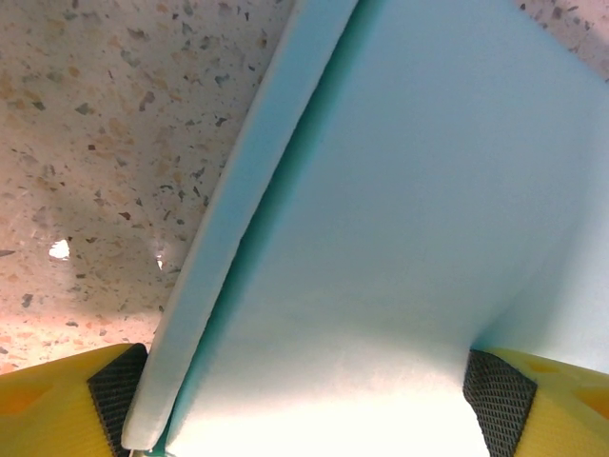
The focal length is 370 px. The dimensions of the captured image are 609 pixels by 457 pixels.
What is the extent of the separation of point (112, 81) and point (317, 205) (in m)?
0.054

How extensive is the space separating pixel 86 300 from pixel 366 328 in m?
0.077

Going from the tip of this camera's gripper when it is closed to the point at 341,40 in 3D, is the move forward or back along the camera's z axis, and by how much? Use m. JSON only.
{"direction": "back", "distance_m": 0.018}

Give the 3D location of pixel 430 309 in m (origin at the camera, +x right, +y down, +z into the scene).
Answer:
(0.034, 0.022, 0.100)

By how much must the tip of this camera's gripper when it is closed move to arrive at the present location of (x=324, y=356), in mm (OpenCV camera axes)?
(4, -1, 4)

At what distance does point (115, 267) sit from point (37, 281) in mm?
20

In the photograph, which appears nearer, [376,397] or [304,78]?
[304,78]

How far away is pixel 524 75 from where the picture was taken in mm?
88

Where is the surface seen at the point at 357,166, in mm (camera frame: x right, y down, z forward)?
(12, -14, 84)

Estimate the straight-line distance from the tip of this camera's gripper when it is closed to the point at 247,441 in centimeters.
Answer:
2.9

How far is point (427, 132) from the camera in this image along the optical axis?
8.6 centimetres

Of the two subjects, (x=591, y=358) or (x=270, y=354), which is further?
(x=591, y=358)

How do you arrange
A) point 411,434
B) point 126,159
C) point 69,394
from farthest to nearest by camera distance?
1. point 411,434
2. point 126,159
3. point 69,394

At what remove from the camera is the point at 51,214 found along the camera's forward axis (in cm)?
9.1

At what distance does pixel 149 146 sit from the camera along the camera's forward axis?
3.54 inches

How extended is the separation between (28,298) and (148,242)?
0.115ft

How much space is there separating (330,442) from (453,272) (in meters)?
0.060

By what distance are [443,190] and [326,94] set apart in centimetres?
3.8

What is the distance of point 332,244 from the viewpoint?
0.088 meters

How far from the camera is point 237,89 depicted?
9.0cm

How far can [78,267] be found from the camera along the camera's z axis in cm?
9.7

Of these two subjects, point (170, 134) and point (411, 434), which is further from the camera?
point (411, 434)

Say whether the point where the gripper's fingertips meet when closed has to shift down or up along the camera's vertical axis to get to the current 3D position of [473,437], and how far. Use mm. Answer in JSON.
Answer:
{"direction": "down", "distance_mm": 34}

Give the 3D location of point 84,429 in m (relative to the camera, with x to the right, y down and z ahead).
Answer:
(-0.042, 0.038, 0.069)

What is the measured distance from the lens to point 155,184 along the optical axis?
0.094m

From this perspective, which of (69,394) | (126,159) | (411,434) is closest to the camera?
(69,394)

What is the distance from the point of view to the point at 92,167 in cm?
8.9
